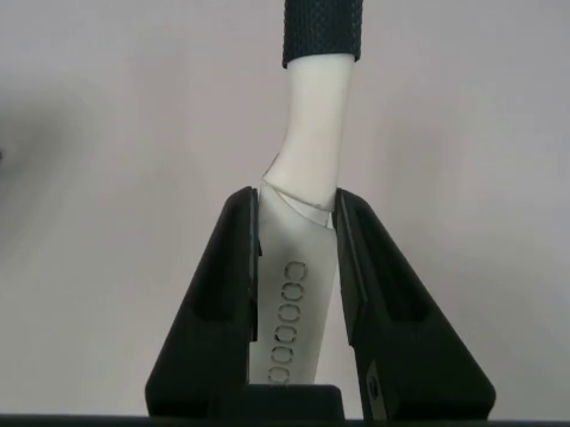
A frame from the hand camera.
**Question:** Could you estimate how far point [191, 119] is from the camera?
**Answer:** 13.6in

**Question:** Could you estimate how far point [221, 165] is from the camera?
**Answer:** 12.8in

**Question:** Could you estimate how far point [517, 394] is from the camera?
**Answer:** 10.3in

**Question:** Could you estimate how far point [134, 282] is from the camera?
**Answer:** 11.3in

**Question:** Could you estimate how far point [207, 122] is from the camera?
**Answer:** 13.5in

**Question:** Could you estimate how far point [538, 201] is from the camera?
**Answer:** 12.3in

